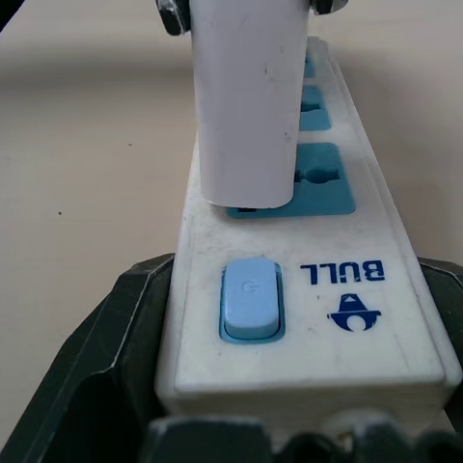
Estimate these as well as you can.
> A tray lid slides in from the camera's right side. Which is hidden first: the blue-grey switch or the power strip?
the power strip
> Trimming a strip off just one side edge, which side, left or right, would you crop to cut out the power strip but keep the blue-grey switch?
right
